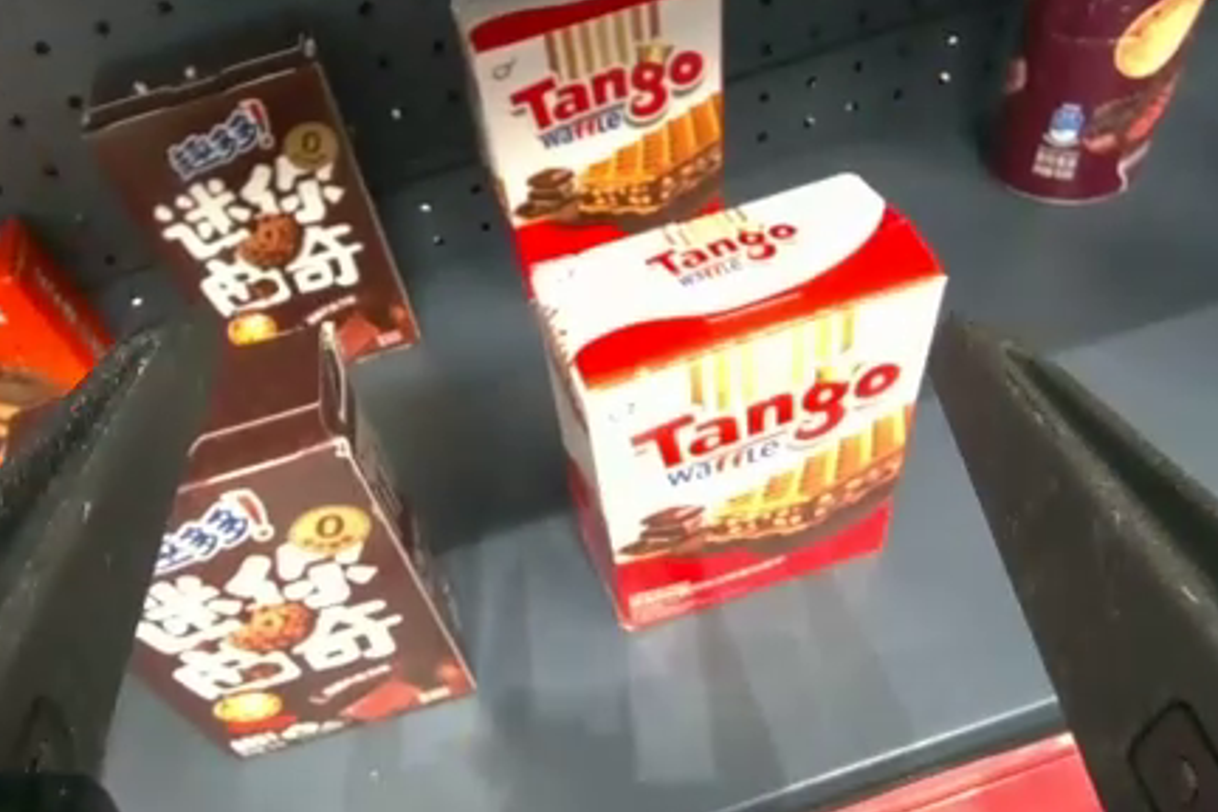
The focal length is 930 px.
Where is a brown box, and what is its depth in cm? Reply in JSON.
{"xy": [212, 122], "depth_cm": 34.2}
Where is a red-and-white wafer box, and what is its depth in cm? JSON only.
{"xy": [740, 322], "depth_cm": 23.1}
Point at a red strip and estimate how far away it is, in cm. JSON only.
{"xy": [1010, 804], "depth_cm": 29.1}
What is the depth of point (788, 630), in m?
0.324
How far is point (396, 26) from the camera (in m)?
0.389
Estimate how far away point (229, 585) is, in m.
0.241
